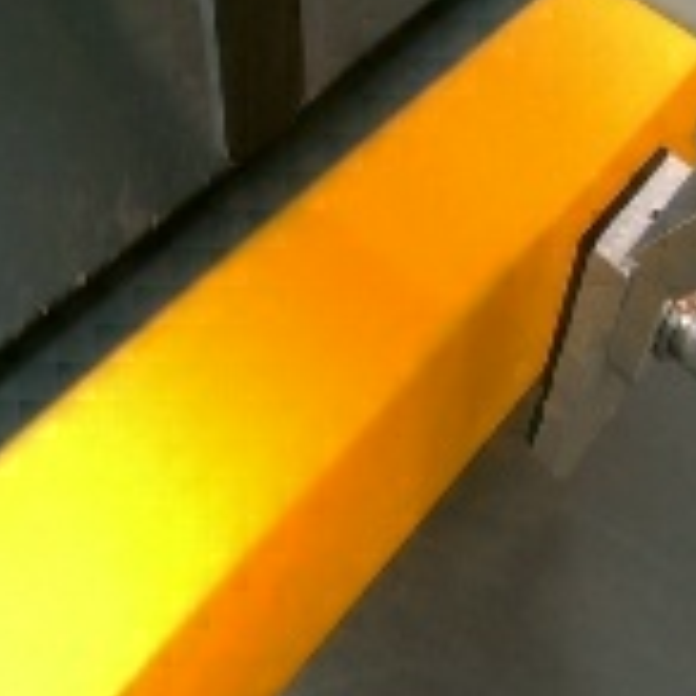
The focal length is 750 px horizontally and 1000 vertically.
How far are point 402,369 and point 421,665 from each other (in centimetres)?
4.2

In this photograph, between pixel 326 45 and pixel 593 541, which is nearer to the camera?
pixel 593 541

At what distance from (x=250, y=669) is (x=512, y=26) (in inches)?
4.67

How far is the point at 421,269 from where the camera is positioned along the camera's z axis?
0.129 m

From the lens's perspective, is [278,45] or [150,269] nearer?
[278,45]

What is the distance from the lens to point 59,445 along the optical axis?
0.111 meters

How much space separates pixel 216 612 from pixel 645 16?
5.45 inches

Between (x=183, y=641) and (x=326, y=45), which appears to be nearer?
(x=183, y=641)

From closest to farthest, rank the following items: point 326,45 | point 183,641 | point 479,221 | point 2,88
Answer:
1. point 183,641
2. point 479,221
3. point 2,88
4. point 326,45

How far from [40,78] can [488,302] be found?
0.109 m

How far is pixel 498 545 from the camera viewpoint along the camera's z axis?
0.467 feet

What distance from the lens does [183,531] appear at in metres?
0.103

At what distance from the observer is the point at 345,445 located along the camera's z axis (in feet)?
0.363

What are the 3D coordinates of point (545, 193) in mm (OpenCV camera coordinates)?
(37, -21, 139)

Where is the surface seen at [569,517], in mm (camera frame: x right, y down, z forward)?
(43, 25, 145)

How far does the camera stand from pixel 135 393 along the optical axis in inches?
4.57

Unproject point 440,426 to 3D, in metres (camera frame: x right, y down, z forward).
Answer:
(0.017, 0.011, 0.134)

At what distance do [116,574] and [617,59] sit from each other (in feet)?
0.422

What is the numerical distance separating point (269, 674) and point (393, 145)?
78 mm

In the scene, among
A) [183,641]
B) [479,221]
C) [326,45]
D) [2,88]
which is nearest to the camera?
[183,641]

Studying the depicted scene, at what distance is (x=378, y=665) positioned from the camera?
0.427 ft

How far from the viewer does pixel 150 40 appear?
0.184m

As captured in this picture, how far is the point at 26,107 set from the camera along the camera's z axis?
0.549 ft
